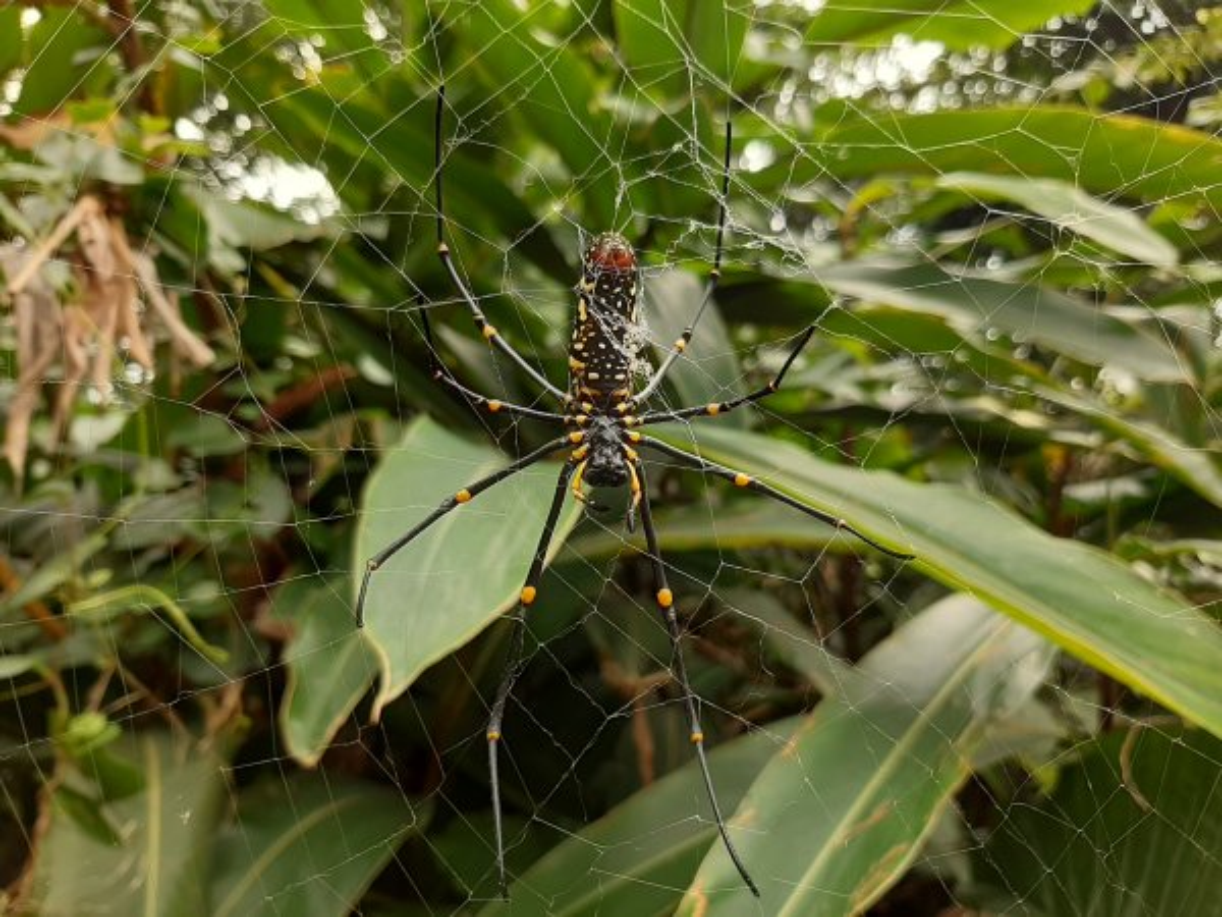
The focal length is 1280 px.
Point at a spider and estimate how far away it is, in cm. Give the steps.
Location: (595, 447)
Endpoints: (442, 86), (504, 893)
Apparent size = √((504 − 442)² + (893 − 86)²) = 809 px
Actual size ≈ 14.2 cm
Distance from the camera = focal length × actual size / apparent size = 1280 × 14.2 / 809 = 22.5 cm
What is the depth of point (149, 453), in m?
0.244
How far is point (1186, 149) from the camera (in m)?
0.222
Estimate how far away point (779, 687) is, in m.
0.252
